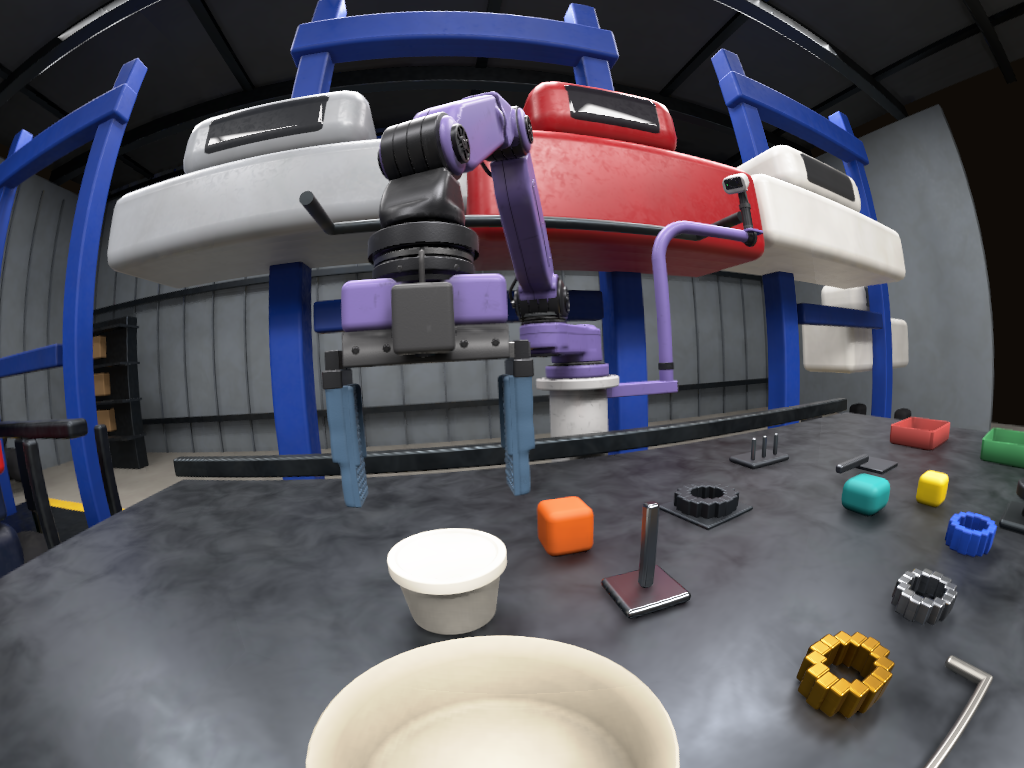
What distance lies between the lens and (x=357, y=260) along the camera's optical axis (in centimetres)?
174.9

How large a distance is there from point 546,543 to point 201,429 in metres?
6.041

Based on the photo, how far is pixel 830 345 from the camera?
280.1 centimetres

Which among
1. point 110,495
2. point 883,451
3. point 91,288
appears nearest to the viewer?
point 883,451

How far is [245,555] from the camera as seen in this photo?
0.993 ft

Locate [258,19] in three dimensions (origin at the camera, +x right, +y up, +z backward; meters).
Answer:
(-2.427, 3.490, -2.030)

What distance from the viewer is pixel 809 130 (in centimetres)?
217.0

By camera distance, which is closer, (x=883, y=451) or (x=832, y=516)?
(x=832, y=516)

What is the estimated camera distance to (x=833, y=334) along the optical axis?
2753 mm

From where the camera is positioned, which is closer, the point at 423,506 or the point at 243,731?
the point at 243,731

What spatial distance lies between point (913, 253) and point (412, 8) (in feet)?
21.644

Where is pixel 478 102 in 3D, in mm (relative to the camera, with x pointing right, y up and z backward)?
(-29, 244, -281)

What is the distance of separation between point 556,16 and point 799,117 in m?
2.506

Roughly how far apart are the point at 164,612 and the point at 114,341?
554.6 centimetres

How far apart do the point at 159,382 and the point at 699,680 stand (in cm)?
662.3

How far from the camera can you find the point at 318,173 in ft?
3.928

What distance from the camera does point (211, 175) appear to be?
1.101 m

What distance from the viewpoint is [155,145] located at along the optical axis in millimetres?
3238

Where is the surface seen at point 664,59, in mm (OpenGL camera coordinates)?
(1777, 3782, -3257)

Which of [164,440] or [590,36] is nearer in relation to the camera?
[590,36]

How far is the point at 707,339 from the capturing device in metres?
5.748

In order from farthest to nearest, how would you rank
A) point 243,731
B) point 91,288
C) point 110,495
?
point 91,288 → point 110,495 → point 243,731

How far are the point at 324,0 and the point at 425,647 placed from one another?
3.148 meters
